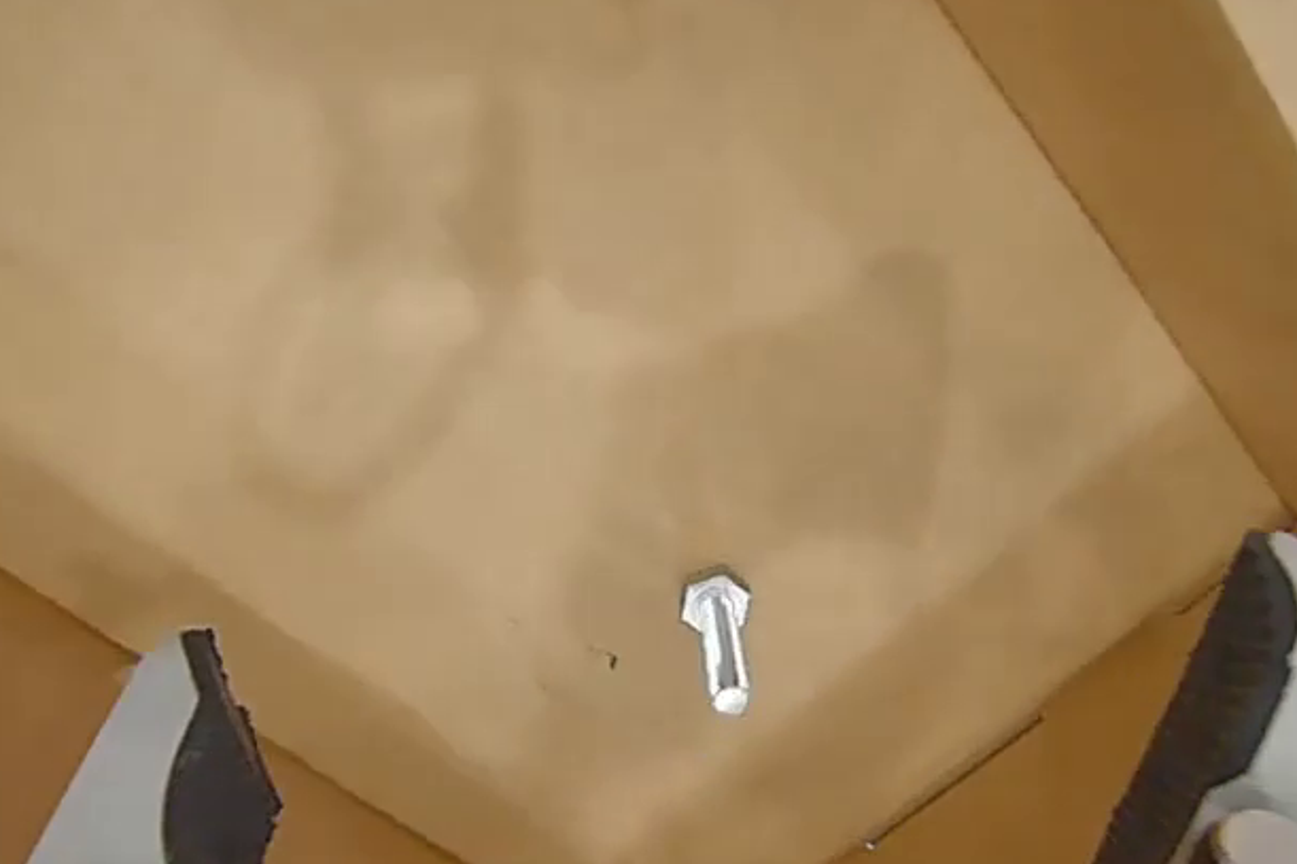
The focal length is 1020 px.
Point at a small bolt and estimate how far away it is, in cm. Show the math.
Pixel: (714, 637)
Endpoints: (716, 567), (716, 714)
Size in the image = 714 - 567 = 147 px
Actual size ≈ 3.1 cm
Depth = focal length × actual size / size in the image = 1020 × 3.1 / 147 = 21.5 cm
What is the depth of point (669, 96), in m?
0.174
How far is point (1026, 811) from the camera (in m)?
0.234
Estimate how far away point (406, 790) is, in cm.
23.9
